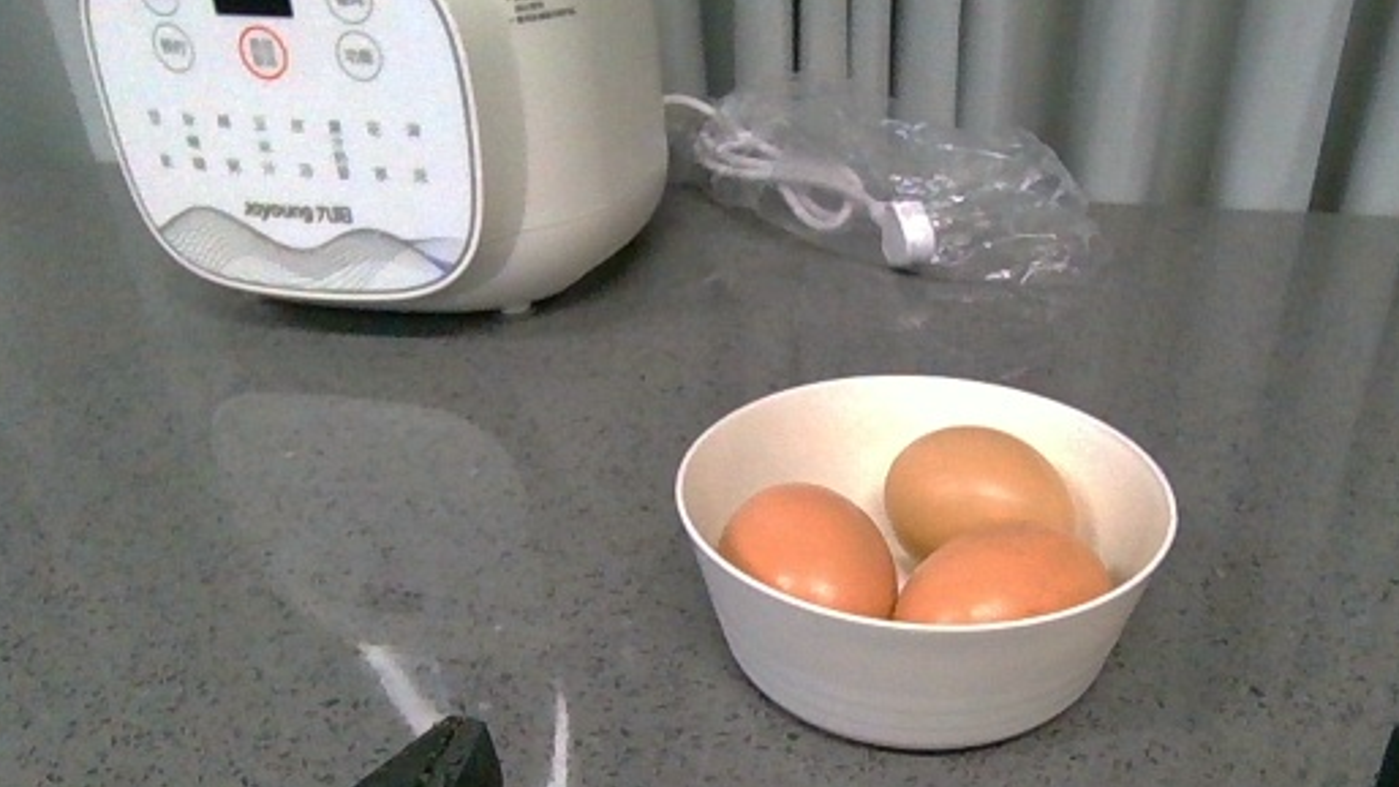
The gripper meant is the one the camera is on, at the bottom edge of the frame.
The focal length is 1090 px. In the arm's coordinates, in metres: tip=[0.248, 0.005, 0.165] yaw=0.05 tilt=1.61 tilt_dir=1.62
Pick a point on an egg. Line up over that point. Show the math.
Egg: at (801, 537)
Where the gripper would land: below the picture
Error right in the picture ~ -0.016 m
Error up in the picture ~ 0.140 m
Picture right, in the arm's axes = (cos(yaw), sin(yaw)) = (cos(0.05), sin(0.05)) = (0.999, 0.050)
Picture up, in the arm's axes = (-sin(yaw), cos(yaw)) = (-0.050, 0.999)
Move = error right * picture right + error up * picture up = -0.016 * (0.999, 0.050) + 0.140 * (-0.050, 0.999) = (-0.023, 0.139) m
New position = tip + move = (0.248, 0.005) + (-0.023, 0.139) = (0.225, 0.144) m
Length of the move = sqrt((-0.023)**2 + 0.139**2) = 0.141 m
Lined up before the move (within 0.02 m)? 0.141 >= 0.02, so no
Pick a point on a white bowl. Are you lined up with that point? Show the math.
White bowl: at (872, 679)
Where the gripper would land: below the picture
Error right in the picture ~ -0.001 m
Error up in the picture ~ 0.106 m
Picture right, in the arm's axes = (cos(yaw), sin(yaw)) = (cos(0.05), sin(0.05)) = (0.999, 0.050)
Picture up, in the arm's axes = (-sin(yaw), cos(yaw)) = (-0.050, 0.999)
Move = error right * picture right + error up * picture up = -0.001 * (0.999, 0.050) + 0.106 * (-0.050, 0.999) = (-0.006, 0.106) m
New position = tip + move = (0.248, 0.005) + (-0.006, 0.106) = (0.242, 0.111) m
Length of the move = sqrt((-0.006)**2 + 0.106**2) = 0.106 m
Lined up (within 0.02 m)? 0.106 >= 0.02, so no
